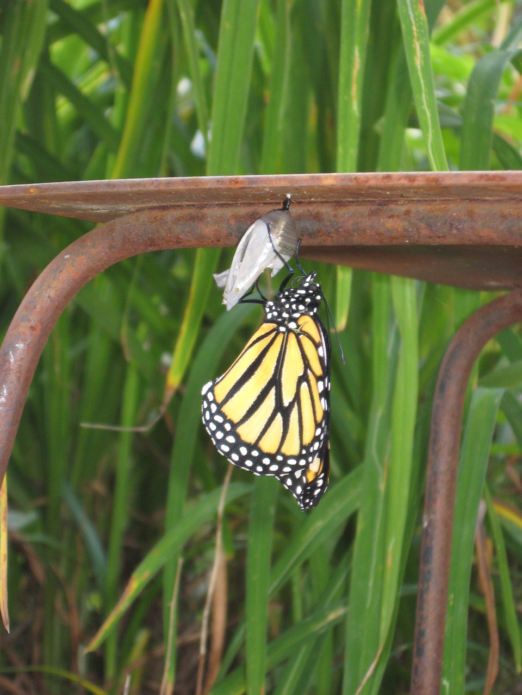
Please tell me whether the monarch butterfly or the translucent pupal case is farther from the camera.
The monarch butterfly
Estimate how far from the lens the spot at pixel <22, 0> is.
332 millimetres
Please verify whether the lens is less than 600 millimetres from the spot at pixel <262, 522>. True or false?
True
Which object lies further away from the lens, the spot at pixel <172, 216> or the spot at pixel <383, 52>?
The spot at pixel <383, 52>
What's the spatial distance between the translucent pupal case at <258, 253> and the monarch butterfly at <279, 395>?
66 millimetres
